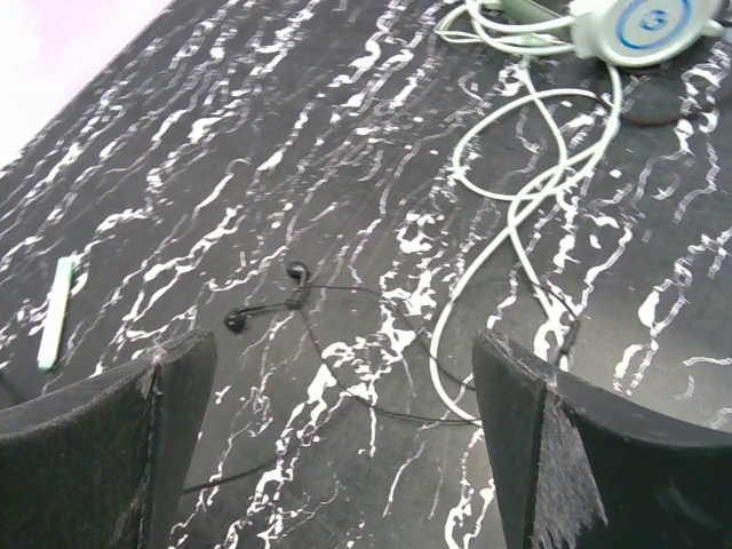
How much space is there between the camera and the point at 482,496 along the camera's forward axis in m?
0.310

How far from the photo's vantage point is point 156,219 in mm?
522

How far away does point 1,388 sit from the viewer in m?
0.465

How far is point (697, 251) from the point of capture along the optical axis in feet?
1.147

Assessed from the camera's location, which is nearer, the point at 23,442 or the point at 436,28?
the point at 23,442

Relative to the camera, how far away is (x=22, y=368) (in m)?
0.470

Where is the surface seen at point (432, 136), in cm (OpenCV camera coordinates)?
(6.4, -13.1, 47.3)

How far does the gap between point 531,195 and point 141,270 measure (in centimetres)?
37.4

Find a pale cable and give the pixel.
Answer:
[520,217]

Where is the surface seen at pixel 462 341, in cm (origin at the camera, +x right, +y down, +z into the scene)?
(7.1, 4.9, 36.4)

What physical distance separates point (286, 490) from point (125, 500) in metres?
0.277

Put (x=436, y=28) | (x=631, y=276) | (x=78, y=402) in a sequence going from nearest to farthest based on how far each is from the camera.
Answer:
(x=78, y=402) < (x=631, y=276) < (x=436, y=28)

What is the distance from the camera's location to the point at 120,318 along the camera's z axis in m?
0.467

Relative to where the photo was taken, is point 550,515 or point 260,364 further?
point 260,364

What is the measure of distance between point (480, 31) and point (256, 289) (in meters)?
0.342

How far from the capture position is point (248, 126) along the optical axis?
1.825ft

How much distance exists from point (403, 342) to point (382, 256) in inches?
3.20

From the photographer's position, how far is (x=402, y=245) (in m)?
0.421
